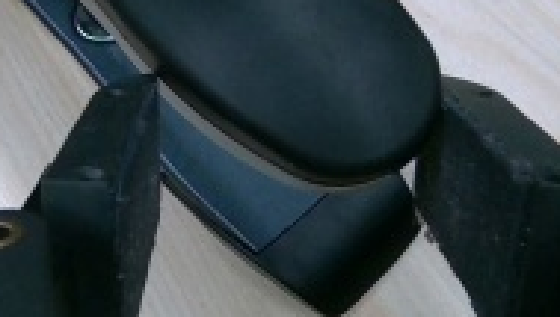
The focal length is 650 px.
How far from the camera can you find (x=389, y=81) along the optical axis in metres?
0.094

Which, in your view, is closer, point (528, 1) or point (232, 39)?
point (232, 39)

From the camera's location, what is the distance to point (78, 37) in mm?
194

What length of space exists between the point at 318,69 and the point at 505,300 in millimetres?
39

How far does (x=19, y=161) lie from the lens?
0.628 ft

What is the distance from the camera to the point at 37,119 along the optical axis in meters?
0.195

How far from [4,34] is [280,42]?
0.142 metres

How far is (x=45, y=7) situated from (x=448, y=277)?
14.5 centimetres

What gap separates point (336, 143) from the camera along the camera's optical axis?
91 mm

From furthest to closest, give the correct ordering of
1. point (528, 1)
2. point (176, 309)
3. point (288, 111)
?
1. point (528, 1)
2. point (176, 309)
3. point (288, 111)

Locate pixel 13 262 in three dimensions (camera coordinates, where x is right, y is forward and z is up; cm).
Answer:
(-2.6, 6.3, -1.0)

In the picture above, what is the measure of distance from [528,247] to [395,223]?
109 millimetres

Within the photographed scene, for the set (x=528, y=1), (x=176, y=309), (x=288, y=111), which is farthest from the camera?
(x=528, y=1)

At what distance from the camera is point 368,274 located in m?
0.182

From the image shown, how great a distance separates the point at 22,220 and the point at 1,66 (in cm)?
14.8

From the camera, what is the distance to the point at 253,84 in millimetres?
94

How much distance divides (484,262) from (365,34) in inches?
1.42

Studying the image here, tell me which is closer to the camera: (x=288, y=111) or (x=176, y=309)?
(x=288, y=111)

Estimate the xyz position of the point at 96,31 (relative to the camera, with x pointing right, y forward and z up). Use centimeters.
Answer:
(-5.7, 19.4, 4.0)

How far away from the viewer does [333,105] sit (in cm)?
9.2

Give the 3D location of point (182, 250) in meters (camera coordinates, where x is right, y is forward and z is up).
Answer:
(-0.028, 0.184, -0.026)

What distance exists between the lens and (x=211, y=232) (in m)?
0.185
